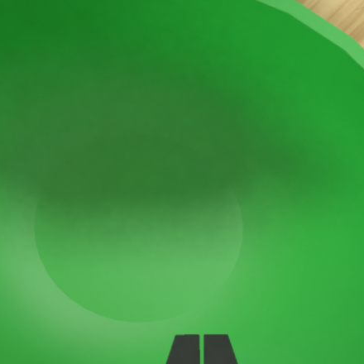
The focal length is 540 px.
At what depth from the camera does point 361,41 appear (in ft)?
0.559

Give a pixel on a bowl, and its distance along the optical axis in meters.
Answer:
[164, 188], 0.182 meters

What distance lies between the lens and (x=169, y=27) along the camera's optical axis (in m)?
0.139

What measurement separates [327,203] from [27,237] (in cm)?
10.1

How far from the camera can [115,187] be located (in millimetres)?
182

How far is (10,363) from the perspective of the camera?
0.190m

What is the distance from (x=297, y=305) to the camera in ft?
0.613

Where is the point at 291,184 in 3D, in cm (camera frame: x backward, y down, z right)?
(-17.5, 0.1, 3.6)

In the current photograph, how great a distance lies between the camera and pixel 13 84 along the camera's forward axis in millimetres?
154

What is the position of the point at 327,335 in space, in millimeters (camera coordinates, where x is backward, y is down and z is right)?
(-179, 51, 49)

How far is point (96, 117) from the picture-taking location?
0.172 meters

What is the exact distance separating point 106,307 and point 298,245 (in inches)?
2.87

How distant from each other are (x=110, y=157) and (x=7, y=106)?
3.6 cm

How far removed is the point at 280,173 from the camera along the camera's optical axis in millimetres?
175
